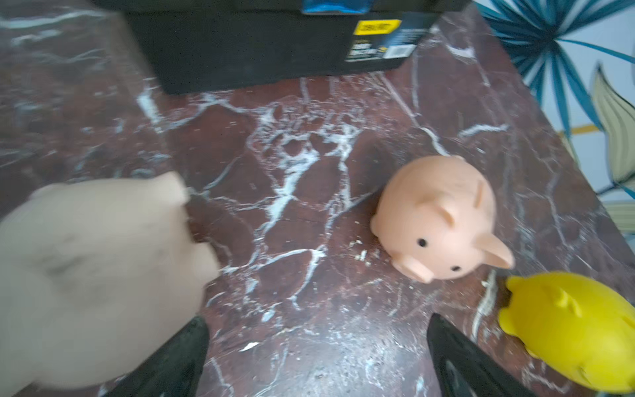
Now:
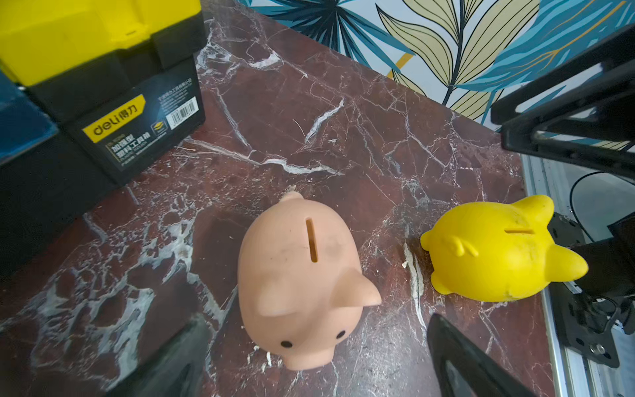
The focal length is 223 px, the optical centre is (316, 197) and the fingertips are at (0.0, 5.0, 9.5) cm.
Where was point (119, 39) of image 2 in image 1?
out of view
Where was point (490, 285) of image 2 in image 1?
[569, 351]
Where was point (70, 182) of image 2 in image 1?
[324, 51]
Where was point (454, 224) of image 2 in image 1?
[565, 282]
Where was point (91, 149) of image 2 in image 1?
[349, 36]
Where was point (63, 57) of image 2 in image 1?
out of view
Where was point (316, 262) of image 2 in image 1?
[476, 209]
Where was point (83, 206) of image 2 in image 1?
[307, 72]
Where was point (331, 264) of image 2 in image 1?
[483, 219]
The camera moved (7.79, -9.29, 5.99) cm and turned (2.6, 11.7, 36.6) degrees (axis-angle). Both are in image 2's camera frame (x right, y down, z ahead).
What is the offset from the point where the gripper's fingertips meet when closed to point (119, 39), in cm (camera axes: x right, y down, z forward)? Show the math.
Match in image 1: out of view, so can't triangulate
Depth ≈ 15.5 cm
Right of the camera ≈ -13.7 cm
Down from the camera ≈ -10.4 cm
Offset = (right, down, depth) - fingertips = (-13.7, -10.4, 15.5) - (0.0, 5.0, 9.5) = (-13.7, -15.4, 6.0) cm
Between the fingers? no
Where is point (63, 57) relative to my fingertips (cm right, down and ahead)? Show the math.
Match in image 1: out of view, so can't triangulate
Depth ≈ 13.5 cm
Right of the camera ≈ -15.4 cm
Down from the camera ≈ -8.0 cm
Offset = (right, down, depth) - fingertips = (-15.4, -8.0, 13.5) - (0.0, 5.0, 9.5) = (-15.4, -13.0, 4.0) cm
Between the fingers? no
